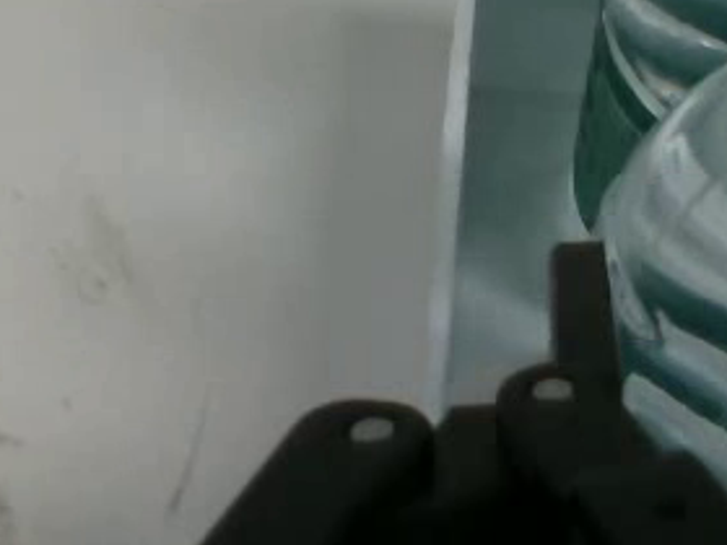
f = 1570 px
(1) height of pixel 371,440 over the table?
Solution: approximately 177 millimetres
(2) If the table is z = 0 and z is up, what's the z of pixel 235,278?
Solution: approximately 0 millimetres
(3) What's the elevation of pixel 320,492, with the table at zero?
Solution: approximately 184 millimetres
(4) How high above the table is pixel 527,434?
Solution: approximately 180 millimetres
